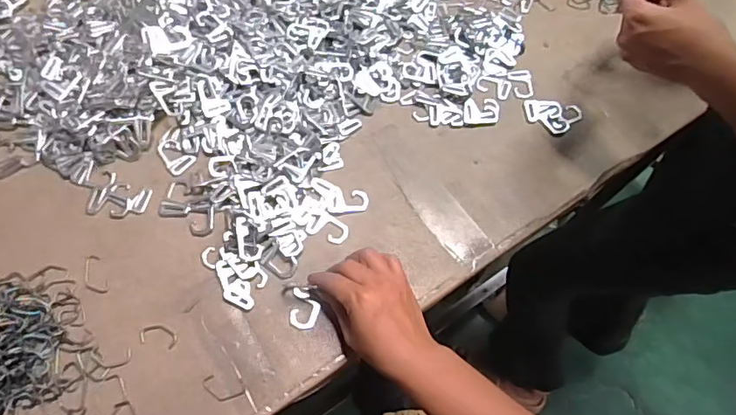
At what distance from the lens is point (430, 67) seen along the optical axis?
0.637 m

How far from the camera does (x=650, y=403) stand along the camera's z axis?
4.453 ft

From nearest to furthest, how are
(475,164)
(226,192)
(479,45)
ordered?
(226,192) → (475,164) → (479,45)

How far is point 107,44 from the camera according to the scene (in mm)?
596

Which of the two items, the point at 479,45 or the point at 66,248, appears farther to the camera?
the point at 479,45

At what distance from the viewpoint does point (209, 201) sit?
53.6cm

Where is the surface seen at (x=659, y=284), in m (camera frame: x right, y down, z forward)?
(0.416, 0.110, 0.747)

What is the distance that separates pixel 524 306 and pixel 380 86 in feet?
1.841

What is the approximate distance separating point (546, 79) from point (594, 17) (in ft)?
0.420

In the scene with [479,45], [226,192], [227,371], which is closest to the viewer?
[227,371]

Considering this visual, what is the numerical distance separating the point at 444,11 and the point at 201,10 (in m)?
0.305

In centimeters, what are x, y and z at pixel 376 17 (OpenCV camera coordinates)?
(1.0, -23.4, 64.3)

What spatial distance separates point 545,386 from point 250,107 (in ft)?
2.977

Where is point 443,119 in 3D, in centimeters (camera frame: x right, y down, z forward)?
(8.8, -10.3, 61.2)

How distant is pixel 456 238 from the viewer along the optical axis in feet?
1.788

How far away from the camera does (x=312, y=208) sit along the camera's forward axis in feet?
1.783

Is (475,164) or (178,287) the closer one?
(178,287)

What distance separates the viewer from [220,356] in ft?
1.559

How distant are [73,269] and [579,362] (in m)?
1.210

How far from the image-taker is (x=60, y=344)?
46.5 centimetres

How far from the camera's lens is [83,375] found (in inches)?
18.05

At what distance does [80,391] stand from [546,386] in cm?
96.1
